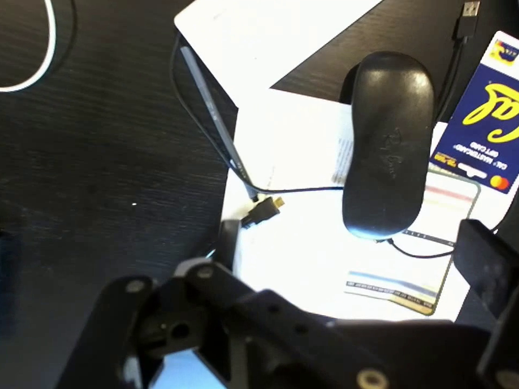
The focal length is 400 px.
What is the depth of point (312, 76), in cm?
36.9
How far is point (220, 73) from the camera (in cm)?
36.1
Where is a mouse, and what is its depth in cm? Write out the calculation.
Pixel: (393, 99)
Endpoints: (380, 240), (397, 52)
Apparent size = sqrt((397 - 380)**2 + (240 - 52)**2) = 189 px
Real size ~ 16.5 cm
Depth = focal length * real size / apparent size = 400 * 16.5 / 189 = 34.9 cm
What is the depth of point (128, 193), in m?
0.394
